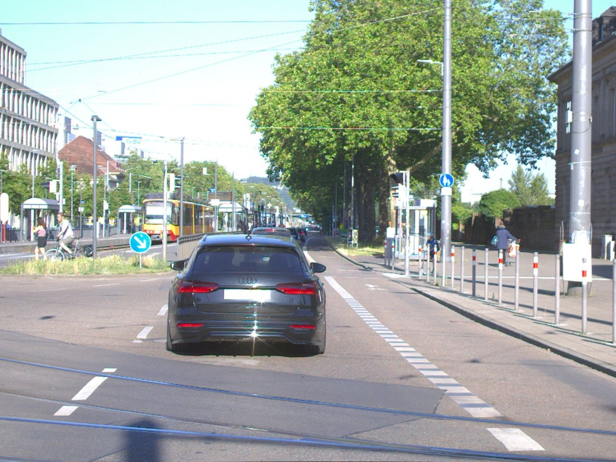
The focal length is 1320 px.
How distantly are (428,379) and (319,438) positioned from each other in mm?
4081

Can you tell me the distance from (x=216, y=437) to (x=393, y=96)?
207 feet

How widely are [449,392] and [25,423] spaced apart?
4089 mm

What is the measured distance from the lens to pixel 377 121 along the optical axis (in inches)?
2739

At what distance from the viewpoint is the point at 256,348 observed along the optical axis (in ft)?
49.4

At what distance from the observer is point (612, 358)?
611 inches

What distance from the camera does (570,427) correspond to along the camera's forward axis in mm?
10072

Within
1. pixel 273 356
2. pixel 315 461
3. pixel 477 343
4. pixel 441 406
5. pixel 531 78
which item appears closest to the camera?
pixel 315 461

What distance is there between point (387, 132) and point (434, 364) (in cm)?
5432

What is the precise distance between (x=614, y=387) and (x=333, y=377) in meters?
2.81

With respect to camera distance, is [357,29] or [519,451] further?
[357,29]

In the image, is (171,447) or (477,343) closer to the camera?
(171,447)

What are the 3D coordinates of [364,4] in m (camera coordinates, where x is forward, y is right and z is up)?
(78.39, 3.39, 13.36)

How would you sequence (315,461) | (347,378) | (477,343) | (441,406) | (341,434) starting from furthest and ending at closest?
1. (477,343)
2. (347,378)
3. (441,406)
4. (341,434)
5. (315,461)

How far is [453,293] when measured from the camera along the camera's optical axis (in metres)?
31.6

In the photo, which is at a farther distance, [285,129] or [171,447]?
[285,129]

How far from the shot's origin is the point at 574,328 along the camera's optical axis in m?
20.4

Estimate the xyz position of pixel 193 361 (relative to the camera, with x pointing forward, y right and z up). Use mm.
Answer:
(14757, -1276, -1452)

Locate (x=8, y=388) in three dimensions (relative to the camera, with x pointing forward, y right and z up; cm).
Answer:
(1203, -272, -142)

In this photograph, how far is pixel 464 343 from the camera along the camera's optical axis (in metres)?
18.2

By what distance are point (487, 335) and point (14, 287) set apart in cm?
1434

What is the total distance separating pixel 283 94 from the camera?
78571 millimetres

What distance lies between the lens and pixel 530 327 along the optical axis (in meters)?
20.7
